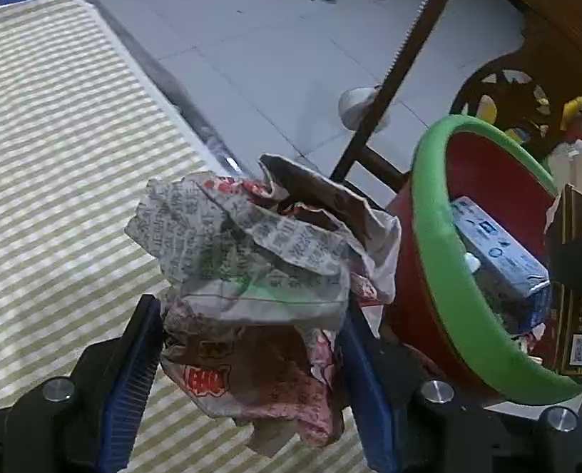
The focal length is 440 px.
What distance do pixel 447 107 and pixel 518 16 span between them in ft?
6.154

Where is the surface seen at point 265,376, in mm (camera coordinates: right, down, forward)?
(-6, 34, 103)

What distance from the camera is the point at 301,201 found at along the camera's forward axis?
4.43 inches

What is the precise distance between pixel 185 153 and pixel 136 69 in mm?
100

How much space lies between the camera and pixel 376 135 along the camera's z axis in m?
1.519

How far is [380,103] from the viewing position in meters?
0.668

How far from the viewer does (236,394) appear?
10.3cm

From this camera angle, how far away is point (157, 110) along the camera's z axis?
32.0 centimetres

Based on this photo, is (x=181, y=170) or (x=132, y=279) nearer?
(x=132, y=279)

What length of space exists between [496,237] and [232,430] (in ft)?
0.927

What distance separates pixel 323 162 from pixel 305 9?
0.913 meters

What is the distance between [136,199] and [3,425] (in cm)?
22.9

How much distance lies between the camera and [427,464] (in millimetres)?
68

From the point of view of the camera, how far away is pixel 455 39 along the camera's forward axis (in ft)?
7.000

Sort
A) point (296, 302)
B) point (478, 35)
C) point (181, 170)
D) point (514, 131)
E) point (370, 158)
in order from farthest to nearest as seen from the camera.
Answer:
point (478, 35), point (370, 158), point (514, 131), point (181, 170), point (296, 302)

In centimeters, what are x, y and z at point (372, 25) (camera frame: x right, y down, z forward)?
(41.5, -100.7, 192.5)

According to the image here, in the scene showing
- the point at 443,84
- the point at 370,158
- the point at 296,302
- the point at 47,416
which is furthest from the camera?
the point at 443,84

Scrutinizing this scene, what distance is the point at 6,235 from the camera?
23.8 centimetres

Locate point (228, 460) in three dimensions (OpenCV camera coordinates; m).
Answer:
(-0.032, 0.126, 0.221)

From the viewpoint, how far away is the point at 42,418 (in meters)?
0.065

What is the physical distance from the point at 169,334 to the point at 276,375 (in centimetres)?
2.9

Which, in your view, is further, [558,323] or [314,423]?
[558,323]

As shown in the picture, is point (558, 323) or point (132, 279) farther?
point (132, 279)
